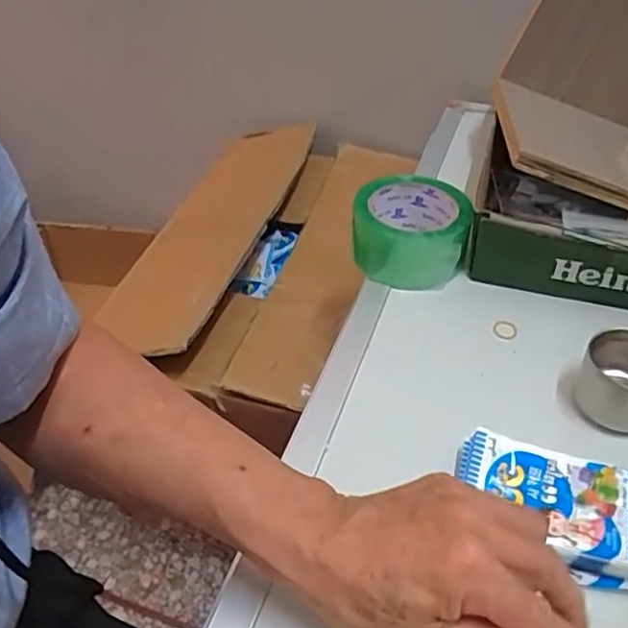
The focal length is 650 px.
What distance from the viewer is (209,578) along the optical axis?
1084mm

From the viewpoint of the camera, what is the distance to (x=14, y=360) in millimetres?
305

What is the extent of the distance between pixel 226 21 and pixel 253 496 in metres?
0.884

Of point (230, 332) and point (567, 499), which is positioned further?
point (230, 332)

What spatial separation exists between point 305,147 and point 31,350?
0.759m

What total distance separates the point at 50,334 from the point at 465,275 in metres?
0.374

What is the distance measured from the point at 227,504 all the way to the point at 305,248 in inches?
21.20

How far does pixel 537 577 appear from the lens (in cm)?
30.7

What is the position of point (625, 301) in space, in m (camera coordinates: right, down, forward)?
(0.263, -0.011, 0.546)

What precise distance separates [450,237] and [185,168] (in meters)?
0.701

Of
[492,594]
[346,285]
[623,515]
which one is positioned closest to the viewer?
[492,594]

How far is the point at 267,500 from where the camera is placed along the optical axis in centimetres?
33.3

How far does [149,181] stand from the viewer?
3.838ft

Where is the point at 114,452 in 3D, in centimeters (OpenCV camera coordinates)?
(-10.7, 7.5, 35.0)

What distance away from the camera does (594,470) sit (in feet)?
1.362

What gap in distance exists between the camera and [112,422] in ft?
1.156

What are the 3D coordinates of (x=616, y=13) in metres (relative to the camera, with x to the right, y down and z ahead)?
(0.286, -0.283, 0.608)

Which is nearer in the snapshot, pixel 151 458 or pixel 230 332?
pixel 151 458

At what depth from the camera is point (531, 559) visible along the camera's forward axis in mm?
308

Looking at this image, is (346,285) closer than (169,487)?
No

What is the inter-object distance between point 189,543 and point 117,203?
2.064 feet

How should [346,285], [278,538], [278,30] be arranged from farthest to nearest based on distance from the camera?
[278,30] → [346,285] → [278,538]

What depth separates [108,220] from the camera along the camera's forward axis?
123.8 centimetres
